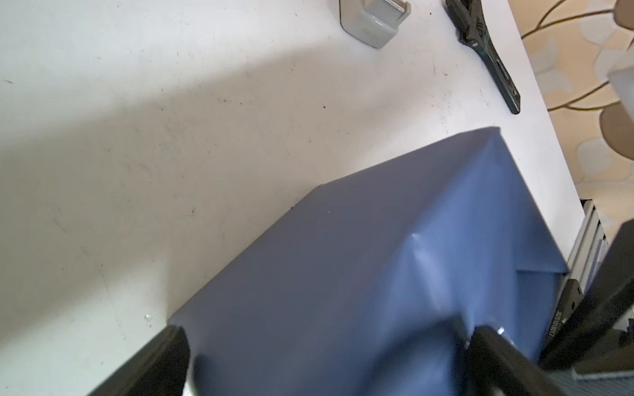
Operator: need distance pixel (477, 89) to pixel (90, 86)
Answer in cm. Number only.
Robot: 40.2
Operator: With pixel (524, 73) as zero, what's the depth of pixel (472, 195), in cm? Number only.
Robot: -36.2
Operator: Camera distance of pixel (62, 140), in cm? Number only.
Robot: 14.8
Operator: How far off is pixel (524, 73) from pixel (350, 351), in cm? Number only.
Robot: 56.6
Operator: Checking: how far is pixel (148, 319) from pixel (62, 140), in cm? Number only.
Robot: 9.3
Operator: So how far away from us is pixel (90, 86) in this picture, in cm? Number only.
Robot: 15.5
